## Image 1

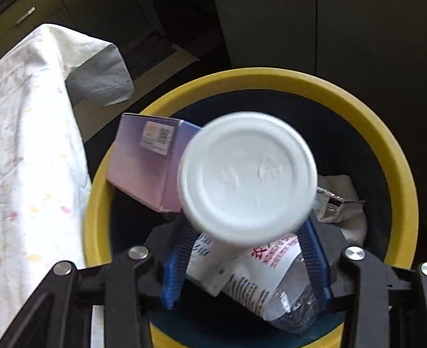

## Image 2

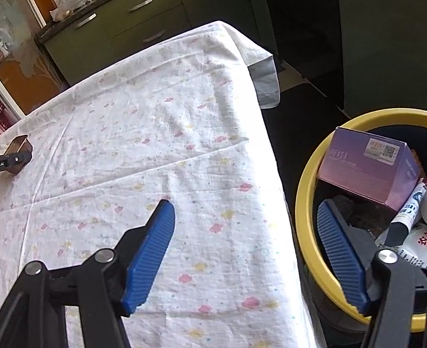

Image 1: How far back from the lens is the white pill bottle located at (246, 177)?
About 90 millimeters.
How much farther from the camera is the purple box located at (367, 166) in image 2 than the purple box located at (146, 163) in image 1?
30 millimeters.
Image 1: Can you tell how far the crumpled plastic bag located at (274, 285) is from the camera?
About 144 millimeters.
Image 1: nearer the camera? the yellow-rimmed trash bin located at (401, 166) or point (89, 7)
The yellow-rimmed trash bin located at (401, 166).
